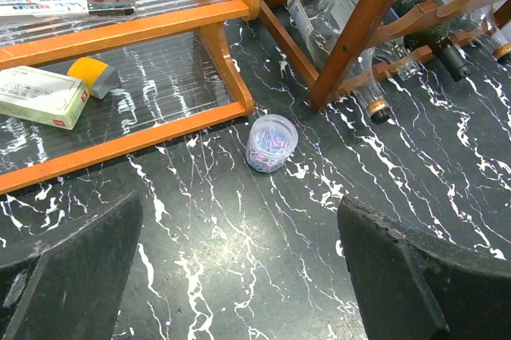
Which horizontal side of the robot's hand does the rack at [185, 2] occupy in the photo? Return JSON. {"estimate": "left"}
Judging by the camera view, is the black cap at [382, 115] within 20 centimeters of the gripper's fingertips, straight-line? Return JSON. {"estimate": false}
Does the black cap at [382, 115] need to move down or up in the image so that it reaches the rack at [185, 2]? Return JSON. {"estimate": "up"}
